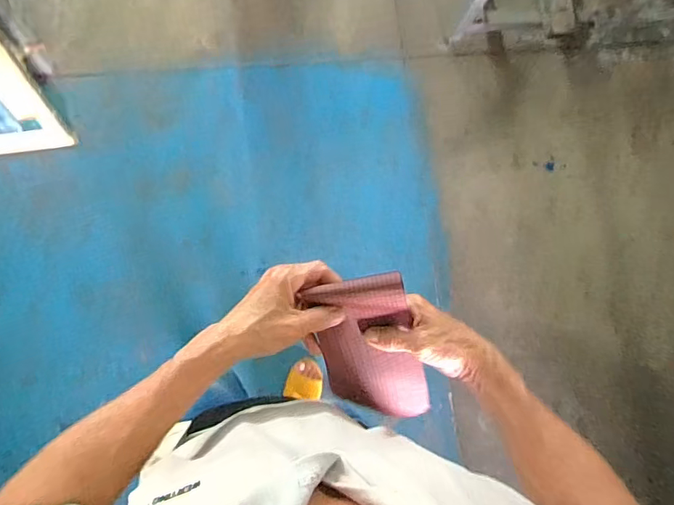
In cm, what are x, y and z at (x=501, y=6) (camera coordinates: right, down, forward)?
(47.7, -71.5, 144.5)

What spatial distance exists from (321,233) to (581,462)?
98.2 cm

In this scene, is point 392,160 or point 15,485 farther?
point 392,160

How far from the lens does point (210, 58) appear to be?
1361 mm

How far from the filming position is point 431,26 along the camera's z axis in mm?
1441

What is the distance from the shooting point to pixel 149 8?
1344mm

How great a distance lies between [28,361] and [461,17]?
1483 mm

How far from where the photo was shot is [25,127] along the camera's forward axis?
116.1 centimetres

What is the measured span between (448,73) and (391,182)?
37.1cm

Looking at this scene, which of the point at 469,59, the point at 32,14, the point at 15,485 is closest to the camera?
the point at 15,485

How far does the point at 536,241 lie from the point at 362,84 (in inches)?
26.03

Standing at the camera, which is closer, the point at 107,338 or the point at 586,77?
the point at 107,338

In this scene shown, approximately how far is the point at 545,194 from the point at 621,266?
0.308m

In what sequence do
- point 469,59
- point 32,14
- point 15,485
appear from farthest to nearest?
1. point 469,59
2. point 32,14
3. point 15,485

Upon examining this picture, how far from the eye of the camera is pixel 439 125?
1.477m

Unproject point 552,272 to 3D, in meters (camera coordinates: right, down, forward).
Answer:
(0.608, 0.056, 1.407)

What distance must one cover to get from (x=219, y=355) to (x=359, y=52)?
46.80 inches

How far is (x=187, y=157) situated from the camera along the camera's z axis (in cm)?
134.1

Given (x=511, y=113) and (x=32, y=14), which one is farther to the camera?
(x=511, y=113)

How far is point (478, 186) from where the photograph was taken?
1409mm

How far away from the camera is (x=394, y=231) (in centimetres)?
139.5

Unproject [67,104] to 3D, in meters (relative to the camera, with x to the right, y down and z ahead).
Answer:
(-0.687, -0.378, 1.269)

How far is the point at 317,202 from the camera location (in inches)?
54.04
